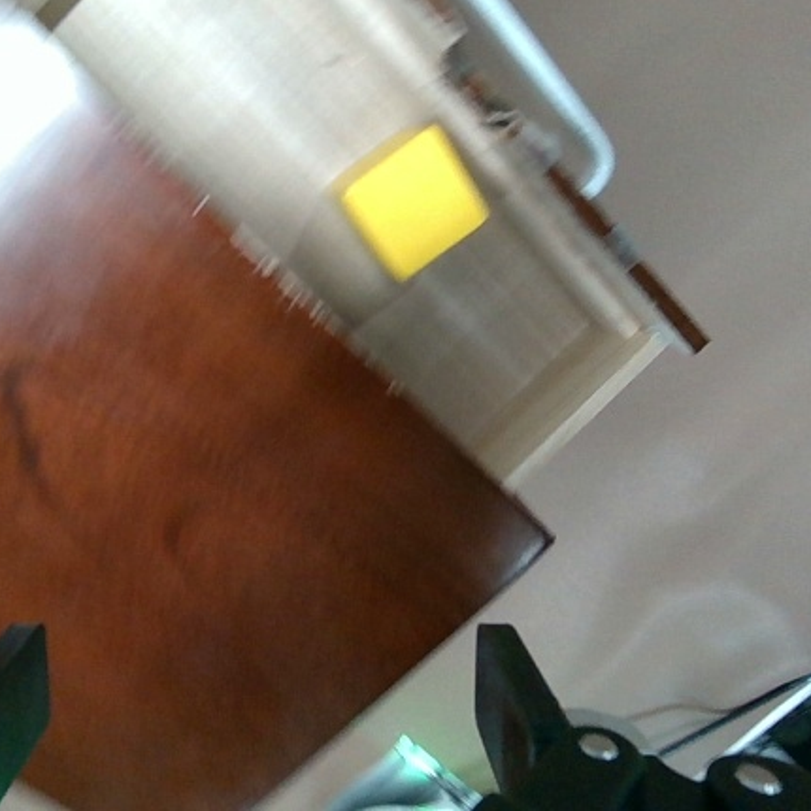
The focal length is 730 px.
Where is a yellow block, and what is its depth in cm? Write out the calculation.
Position in the image: (412, 198)
Edges: (362, 236), (462, 165)
Span in the image = sqrt((462 - 362)^2 + (236 - 165)^2) = 123 px
Actual span ≈ 5.7 cm
Depth = focal length * actual span / span in the image = 730 * 5.7 / 123 = 33.8 cm
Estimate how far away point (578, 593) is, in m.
0.607
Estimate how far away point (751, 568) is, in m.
0.627
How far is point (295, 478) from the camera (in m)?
0.310
